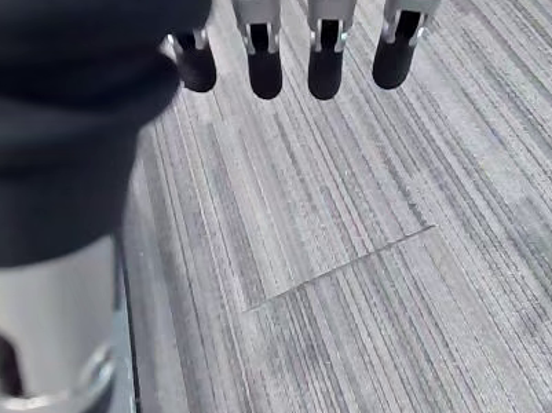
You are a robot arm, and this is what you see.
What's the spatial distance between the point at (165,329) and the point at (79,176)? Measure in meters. I get 0.587 meters.
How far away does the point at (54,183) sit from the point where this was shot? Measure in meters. Around 0.068 meters.
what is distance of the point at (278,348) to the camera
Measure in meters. That's 0.546 meters.
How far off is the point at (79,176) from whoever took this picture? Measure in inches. About 2.7 inches.
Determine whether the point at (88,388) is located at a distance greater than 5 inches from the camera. No.
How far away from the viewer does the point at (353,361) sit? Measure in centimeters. 50.7 centimeters or so.
